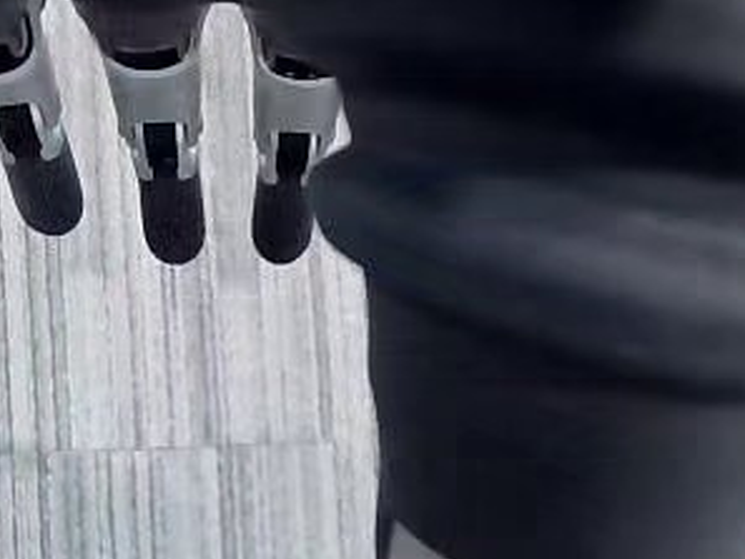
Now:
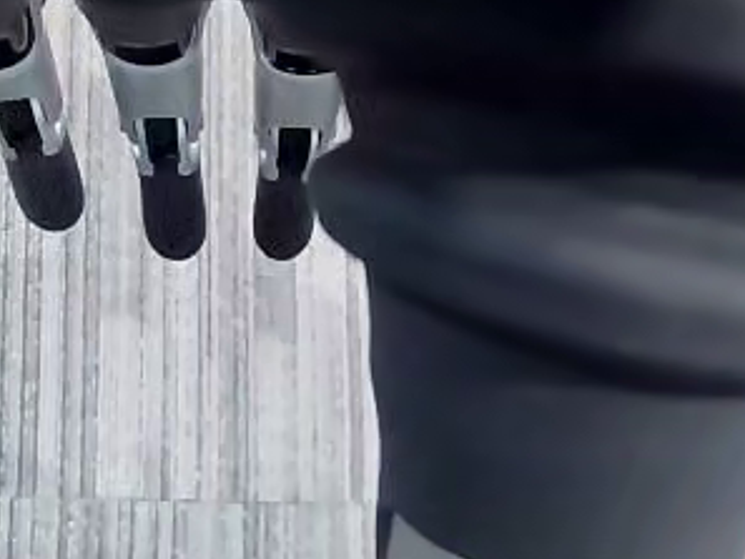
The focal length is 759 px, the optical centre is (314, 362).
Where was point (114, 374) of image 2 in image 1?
[81, 331]
